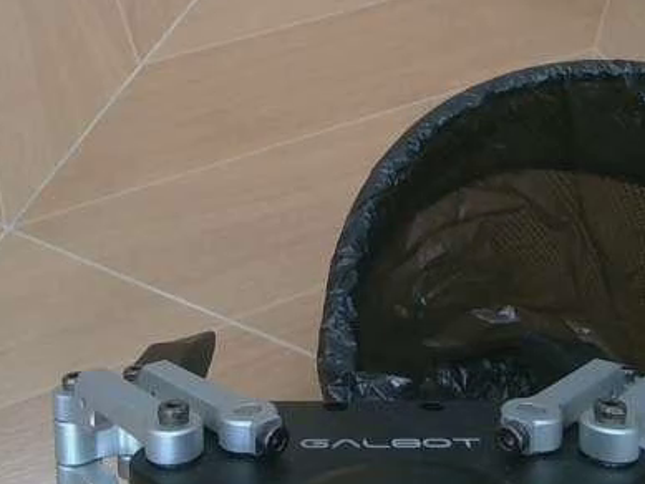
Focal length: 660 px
**Can you tell how far pixel [372, 143] is from the camera? Measure in mm. Just the number.**
568

**what is distance between pixel [203, 29] and pixel [372, 143]
Measure in mm. Just the number.**
217

**How far would I have to move to get from pixel [224, 120] to pixel [163, 335] in a straight line? Measure in mm. Just the number.**
205

**What distance separates pixel [486, 57] from the camera? Measure in mm. Just the number.**
621

